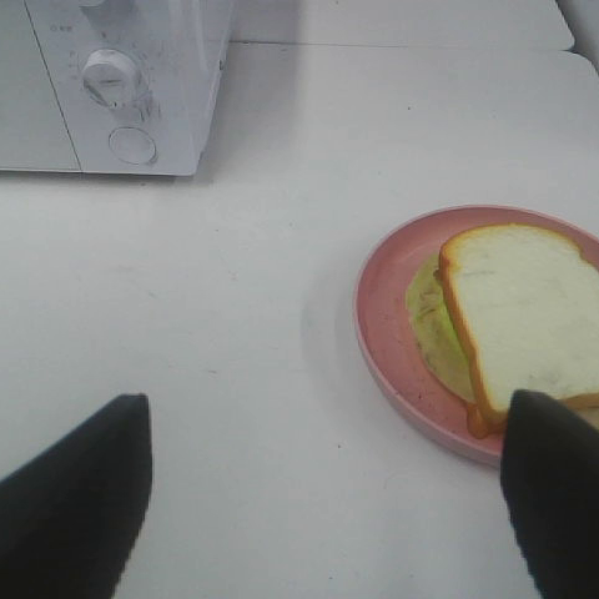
Could you tell me how far to the left or right the round button at pixel <131, 146> is from the fingers?
left: 146 millimeters
Quick one: lateral offset from the jaws to the pink plate at pixel <384, 343>?
right: 44 millimeters
Does reaching the sandwich at pixel <547, 318> mean moving the hand left or right?
right
How much approach distance remains between the fingertips and the pink plate at pixel <384, 343>?
270 millimeters
